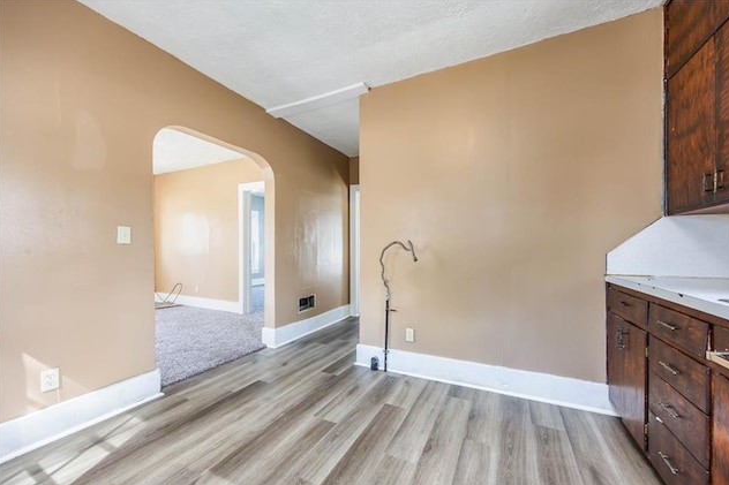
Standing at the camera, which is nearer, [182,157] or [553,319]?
[553,319]

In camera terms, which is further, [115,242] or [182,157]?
[182,157]

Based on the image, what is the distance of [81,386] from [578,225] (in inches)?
137

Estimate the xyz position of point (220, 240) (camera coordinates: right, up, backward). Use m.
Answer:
(-2.57, 0.04, -5.23)

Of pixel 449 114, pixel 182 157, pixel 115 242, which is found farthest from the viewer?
pixel 182 157

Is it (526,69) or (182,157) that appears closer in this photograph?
(526,69)

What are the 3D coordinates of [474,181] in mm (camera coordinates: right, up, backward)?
(901, 499, -2380)

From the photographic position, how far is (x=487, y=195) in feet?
7.67

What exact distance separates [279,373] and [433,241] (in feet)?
5.92

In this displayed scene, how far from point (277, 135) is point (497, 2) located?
2442mm

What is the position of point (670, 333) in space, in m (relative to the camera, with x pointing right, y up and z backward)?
(1.36, -0.40, -1.28)

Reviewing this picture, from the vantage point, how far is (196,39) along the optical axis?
2.16 m

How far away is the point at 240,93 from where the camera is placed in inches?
115

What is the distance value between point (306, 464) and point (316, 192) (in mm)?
3195

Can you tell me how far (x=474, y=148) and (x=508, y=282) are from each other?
3.65ft

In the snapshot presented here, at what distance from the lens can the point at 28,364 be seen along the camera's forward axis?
1.65 meters

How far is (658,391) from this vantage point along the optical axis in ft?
4.47

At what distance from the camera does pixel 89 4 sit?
1.86m

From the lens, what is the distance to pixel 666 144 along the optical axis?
1.85 m

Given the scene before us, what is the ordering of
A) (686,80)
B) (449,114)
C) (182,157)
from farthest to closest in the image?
(182,157)
(449,114)
(686,80)

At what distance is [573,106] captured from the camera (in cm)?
207

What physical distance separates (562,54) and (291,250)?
3166mm

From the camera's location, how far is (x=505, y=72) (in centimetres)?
227
